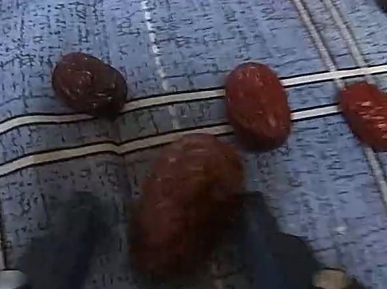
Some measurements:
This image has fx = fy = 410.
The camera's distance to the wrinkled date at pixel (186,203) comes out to 10.7 centimeters.
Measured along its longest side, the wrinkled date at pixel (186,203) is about 4.4 centimeters.
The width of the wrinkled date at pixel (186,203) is 2.8 centimeters.
